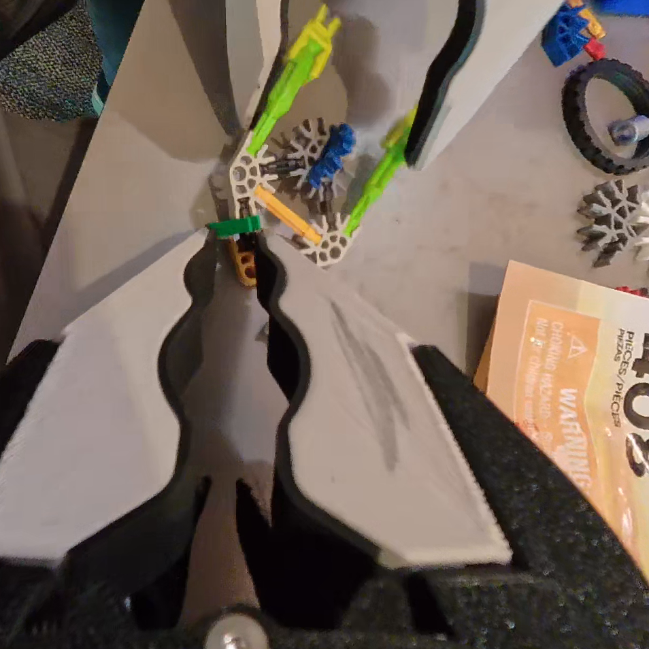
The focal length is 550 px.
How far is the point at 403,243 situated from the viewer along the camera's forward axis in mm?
177

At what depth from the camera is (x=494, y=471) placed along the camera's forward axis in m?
0.079

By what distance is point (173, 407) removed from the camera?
3.24 inches

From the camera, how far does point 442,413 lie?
3.42 inches

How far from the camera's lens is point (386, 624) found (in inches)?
2.35

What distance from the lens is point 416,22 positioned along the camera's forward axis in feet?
0.632

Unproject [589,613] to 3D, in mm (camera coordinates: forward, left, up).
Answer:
(65, -27, -30)

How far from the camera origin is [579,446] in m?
0.187

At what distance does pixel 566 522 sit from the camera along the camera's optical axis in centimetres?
7.5

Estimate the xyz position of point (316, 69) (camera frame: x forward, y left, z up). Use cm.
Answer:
(15.3, 0.4, 7.2)

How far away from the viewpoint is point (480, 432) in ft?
0.278
